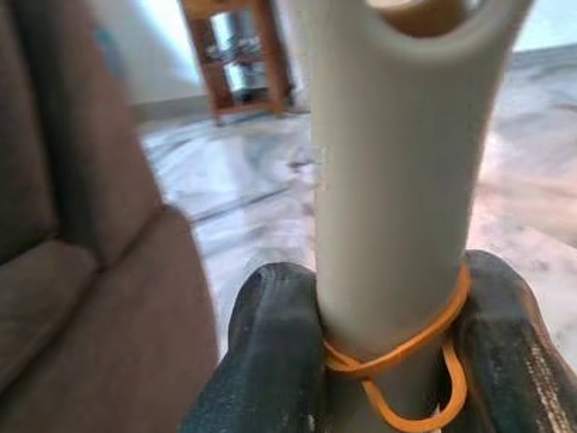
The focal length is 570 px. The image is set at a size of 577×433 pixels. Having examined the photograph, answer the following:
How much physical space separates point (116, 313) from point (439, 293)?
2.649 ft

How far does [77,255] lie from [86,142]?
0.532 feet

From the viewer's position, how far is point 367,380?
7.5 cm

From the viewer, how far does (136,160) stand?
0.93 m

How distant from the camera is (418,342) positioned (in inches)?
2.86

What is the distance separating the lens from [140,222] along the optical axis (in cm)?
92.2

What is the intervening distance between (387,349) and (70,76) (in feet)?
2.82

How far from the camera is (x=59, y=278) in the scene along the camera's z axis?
78.9cm

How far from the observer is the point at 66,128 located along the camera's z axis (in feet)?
2.75

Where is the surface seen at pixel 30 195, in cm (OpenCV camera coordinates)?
(-34.6, -2.7, 80.7)

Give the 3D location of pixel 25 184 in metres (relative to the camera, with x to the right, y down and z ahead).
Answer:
(-0.350, -0.042, 0.805)

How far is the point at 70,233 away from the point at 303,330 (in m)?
0.82

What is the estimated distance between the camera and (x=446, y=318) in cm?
7.3

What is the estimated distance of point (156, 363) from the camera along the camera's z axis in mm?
893

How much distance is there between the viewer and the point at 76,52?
0.85 m

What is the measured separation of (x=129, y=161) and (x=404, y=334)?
88.2cm

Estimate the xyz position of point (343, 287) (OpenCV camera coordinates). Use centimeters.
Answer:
(0.7, 0.9, 7.3)

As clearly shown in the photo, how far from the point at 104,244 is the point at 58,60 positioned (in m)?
0.26
